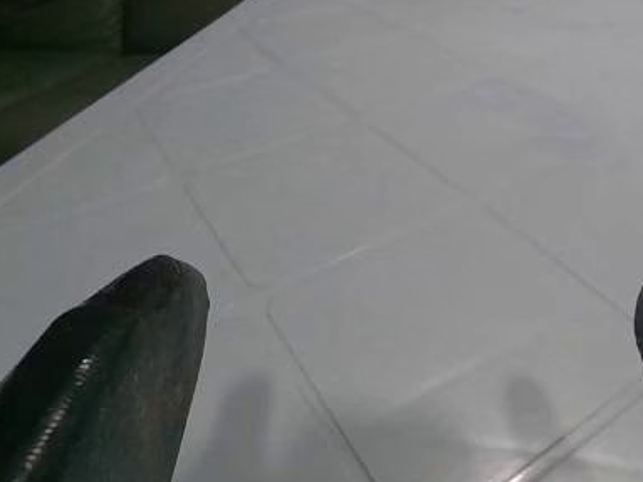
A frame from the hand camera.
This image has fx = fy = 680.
closer: the spot at column 203, row 235 or the spot at column 269, row 445 = spot at column 269, row 445
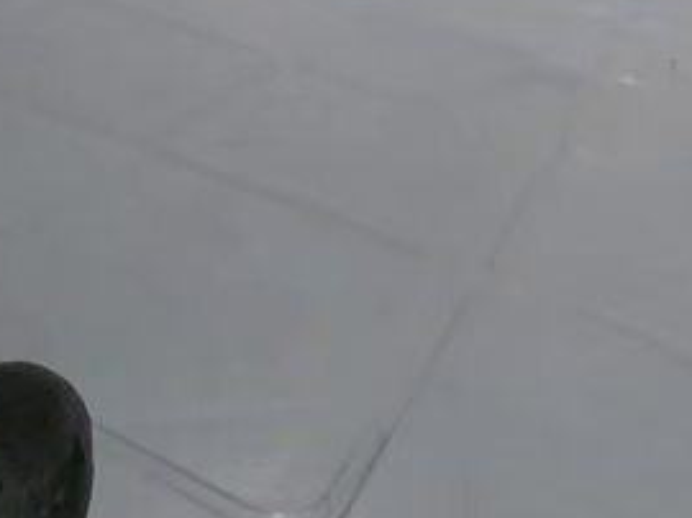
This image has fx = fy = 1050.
closer: the spot at column 60, row 139 or the spot at column 101, row 288 = spot at column 101, row 288
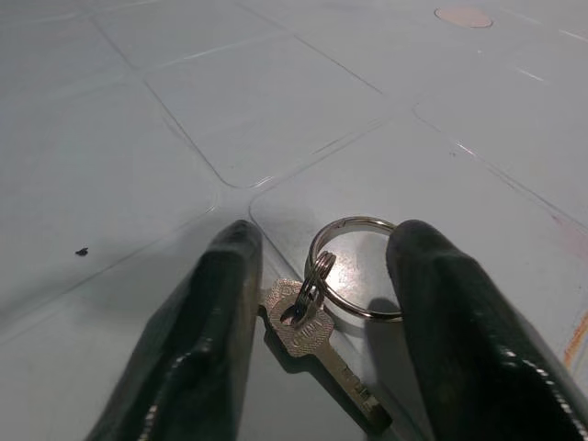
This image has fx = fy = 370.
closer: the silver key @ column 319, row 343 or the spot at column 175, row 223 = silver key @ column 319, row 343
